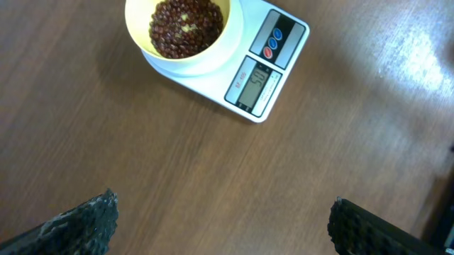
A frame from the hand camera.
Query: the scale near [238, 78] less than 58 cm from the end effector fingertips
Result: Yes.
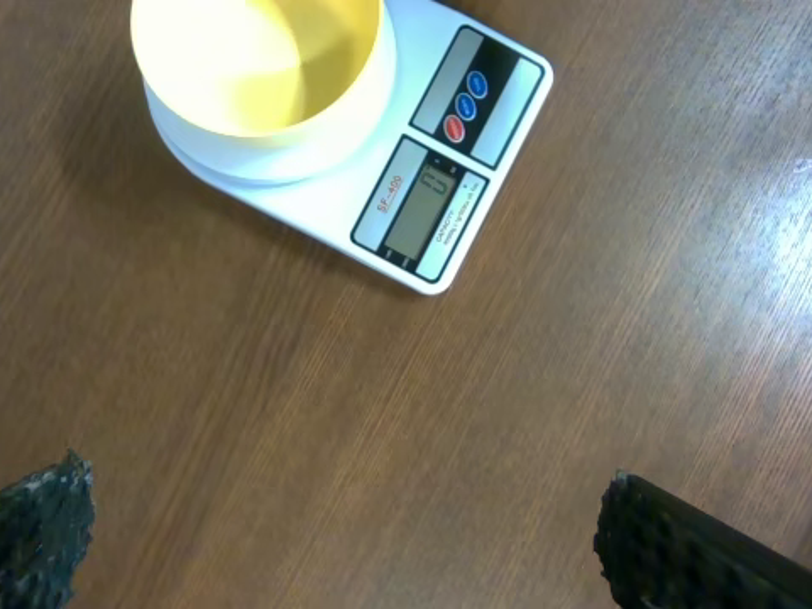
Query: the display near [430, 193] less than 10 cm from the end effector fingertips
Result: No.
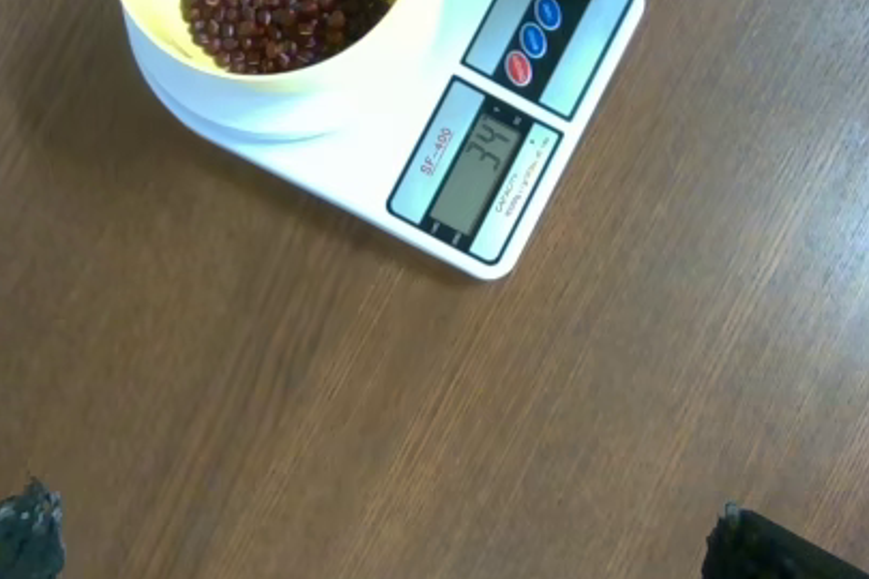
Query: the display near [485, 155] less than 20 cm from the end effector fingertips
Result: No.
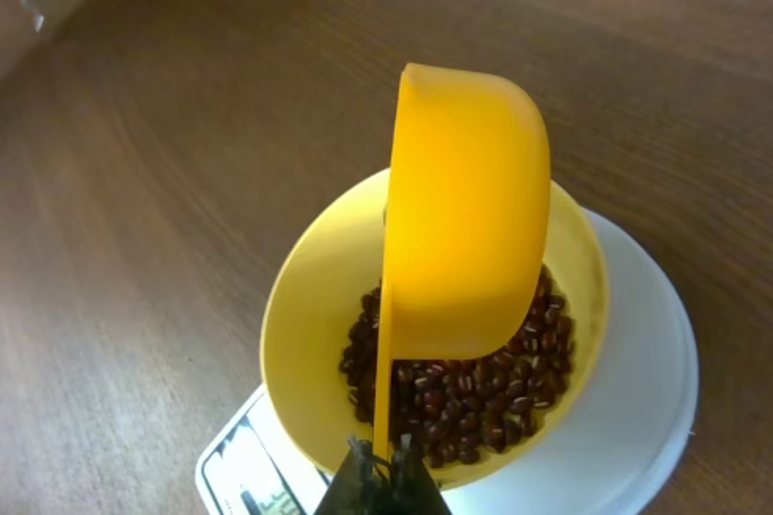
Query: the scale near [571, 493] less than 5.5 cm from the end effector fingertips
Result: No.
